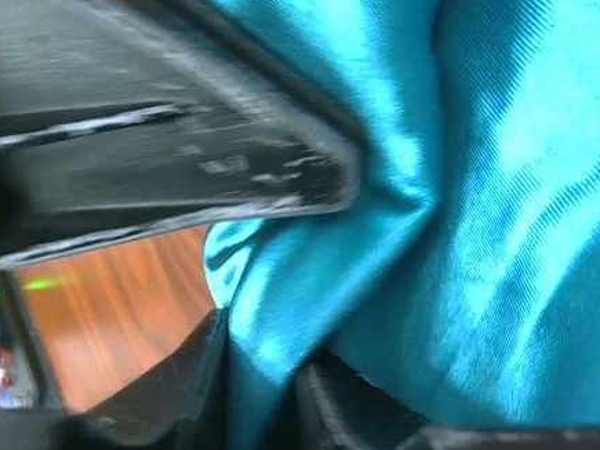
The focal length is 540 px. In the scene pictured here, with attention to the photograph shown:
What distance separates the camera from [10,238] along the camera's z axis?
9.7cm

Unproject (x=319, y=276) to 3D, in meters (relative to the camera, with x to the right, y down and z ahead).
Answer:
(0.004, 0.010, 0.105)

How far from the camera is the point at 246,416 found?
0.10 metres

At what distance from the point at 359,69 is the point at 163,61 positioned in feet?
0.12

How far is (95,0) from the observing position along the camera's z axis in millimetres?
74

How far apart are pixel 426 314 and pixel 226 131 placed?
53 mm

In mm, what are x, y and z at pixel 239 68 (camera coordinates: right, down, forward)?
(-10, -24, 85)

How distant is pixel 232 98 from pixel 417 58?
34 millimetres

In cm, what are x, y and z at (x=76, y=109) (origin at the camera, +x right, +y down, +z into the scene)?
(-3.6, -1.8, 8.5)

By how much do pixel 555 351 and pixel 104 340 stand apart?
0.767 ft

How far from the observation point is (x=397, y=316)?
0.11m

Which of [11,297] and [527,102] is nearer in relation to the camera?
[527,102]

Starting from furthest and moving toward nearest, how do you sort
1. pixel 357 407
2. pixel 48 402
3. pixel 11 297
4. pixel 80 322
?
1. pixel 11 297
2. pixel 48 402
3. pixel 80 322
4. pixel 357 407

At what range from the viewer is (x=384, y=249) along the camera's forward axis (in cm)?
10.2

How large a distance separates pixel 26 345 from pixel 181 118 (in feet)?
1.20

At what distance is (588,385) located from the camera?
0.09 meters

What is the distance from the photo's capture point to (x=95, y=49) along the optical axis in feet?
0.26

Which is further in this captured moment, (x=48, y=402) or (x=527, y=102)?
(x=48, y=402)

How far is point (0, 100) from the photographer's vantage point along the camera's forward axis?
85mm

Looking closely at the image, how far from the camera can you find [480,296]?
0.328 ft

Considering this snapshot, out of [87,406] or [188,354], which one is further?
[87,406]

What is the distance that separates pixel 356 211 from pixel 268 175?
0.02 meters

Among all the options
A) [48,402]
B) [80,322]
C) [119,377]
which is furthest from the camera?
[48,402]
